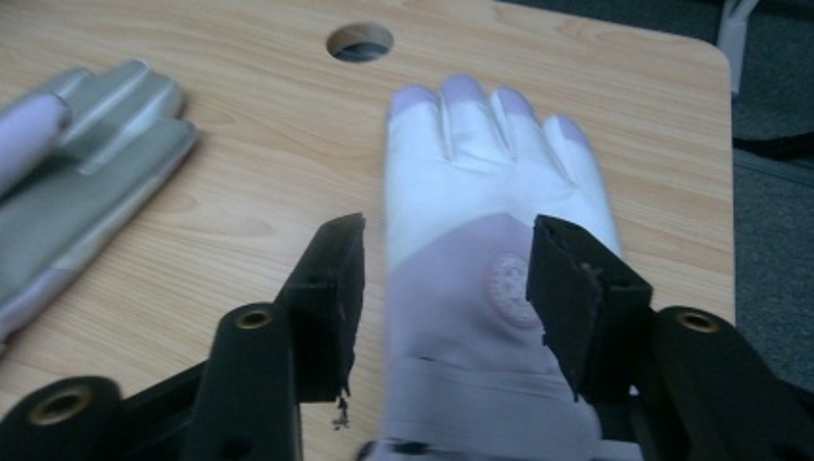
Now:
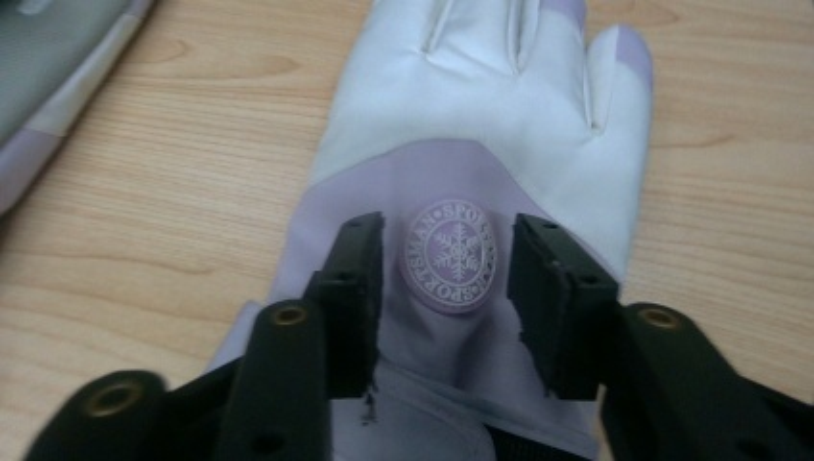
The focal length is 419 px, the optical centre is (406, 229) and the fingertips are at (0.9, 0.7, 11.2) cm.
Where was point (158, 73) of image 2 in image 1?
[167, 222]
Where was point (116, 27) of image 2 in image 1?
[141, 188]
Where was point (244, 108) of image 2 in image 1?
[218, 262]
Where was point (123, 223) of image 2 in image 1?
[102, 350]
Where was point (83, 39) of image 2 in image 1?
[113, 196]
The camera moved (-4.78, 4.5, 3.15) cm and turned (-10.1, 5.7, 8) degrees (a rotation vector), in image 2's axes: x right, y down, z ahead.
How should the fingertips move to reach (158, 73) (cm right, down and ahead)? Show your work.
In image 1: (167, 222)
Lens distortion: small
Corrected for the turn = (167, 222) rotated by (10.1, -5.7, -8) degrees = (101, 184)
Shift in y = 184 − 73 = 111 px
Pixels from centre = 184 − 229 = -45 px
Depth = (focal length × move down − pixels from centre × move ahead) ÷ shift = (419 × 4.5 − (-45) × 3.15) ÷ 111 = (1885.5 − (-141.75)) ÷ 111 = 2027.25 ÷ 111 = 18.3 cm
Right of the camera = (x − centre x) × depth ÷ focal length = (158 − 406) × 18.3 ÷ 419 = -10.8 cm
Down from the camera = (y − centre y) × depth ÷ focal length = (73 − 229) × 18.3 ÷ 419 = -6.8 cm
Offset = (right, down, depth) − fingertips = (-10.8, -6.8, 18.3) − (0.9, 0.7, 11.2) = (-11.7, -7.5, 7.1) cm
Between the fingers? no
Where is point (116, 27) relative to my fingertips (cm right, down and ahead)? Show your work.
In image 1: (141, 188)
Lens distortion: small
Corrected for the turn = (141, 188) rotated by (10.1, -5.7, -8) degrees = (61, 150)
Shift in y = 150 − 27 = 123 px
Pixels from centre = 150 − 229 = -79 px
Depth = (focal length × move down − pixels from centre × move ahead) ÷ shift = (419 × 4.5 − (-79) × 3.15) ÷ 123 = (1885.5 − (-248.85)) ÷ 123 = 2134.35 ÷ 123 = 17.4 cm
Right of the camera ≈ -12.2 cm
Down from the camera ≈ -8.5 cm
Offset = (right, down, depth) − fingertips = (-12.2, -8.5, 17.4) − (0.9, 0.7, 11.2) = (-13.1, -9.2, 6.2) cm
Between the fingers? no
